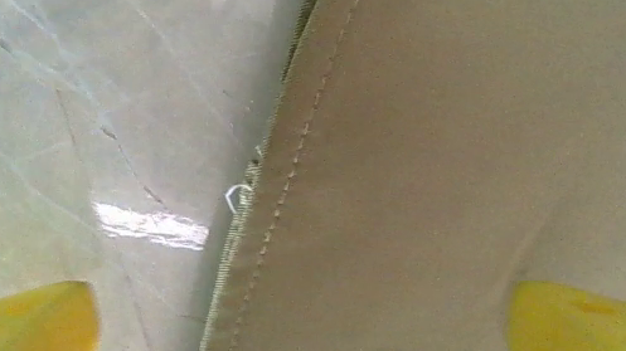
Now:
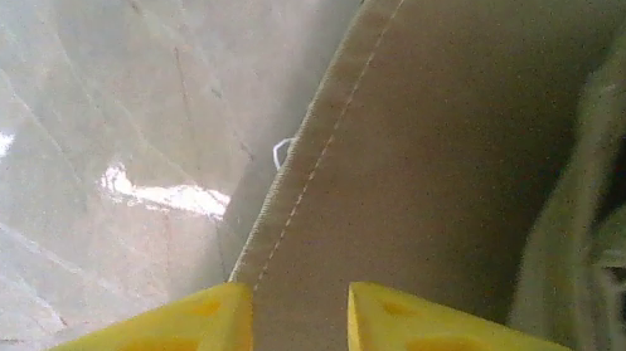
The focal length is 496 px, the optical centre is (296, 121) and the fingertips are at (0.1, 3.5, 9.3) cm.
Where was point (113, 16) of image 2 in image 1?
out of view
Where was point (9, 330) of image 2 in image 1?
out of view
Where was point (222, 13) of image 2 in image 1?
[104, 46]
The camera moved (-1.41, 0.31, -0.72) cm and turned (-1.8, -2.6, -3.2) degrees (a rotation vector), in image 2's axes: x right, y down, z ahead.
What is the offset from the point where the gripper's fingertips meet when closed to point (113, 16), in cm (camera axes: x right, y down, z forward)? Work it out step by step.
Same point in image 1: out of view, so can't triangulate
Depth by eye ~ 8.9 cm
Right of the camera = (x - centre x) * depth / focal length = (113 - 296) * 8.9 / 496 = -3.3 cm
Down from the camera = (y - centre y) * depth / focal length = (16 - 121) * 8.9 / 496 = -1.9 cm
Offset = (right, down, depth) - fingertips = (-3.3, -1.9, 8.9) - (0.1, 3.5, 9.3) = (-3.4, -5.4, -0.4) cm
Would closing now pinch that exact spot? no
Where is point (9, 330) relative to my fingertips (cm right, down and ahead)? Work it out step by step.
Same point in image 1: out of view, so can't triangulate
Depth by eye ~ 11.5 cm
Right of the camera = (x - centre x) * depth / focal length = (9 - 296) * 11.5 / 496 = -6.7 cm
Down from the camera = (y - centre y) * depth / focal length = (330 - 121) * 11.5 / 496 = 4.8 cm
Offset = (right, down, depth) - fingertips = (-6.7, 4.8, 11.5) - (0.1, 3.5, 9.3) = (-6.8, 1.3, 2.2) cm
Would closing now pinch that exact spot? no
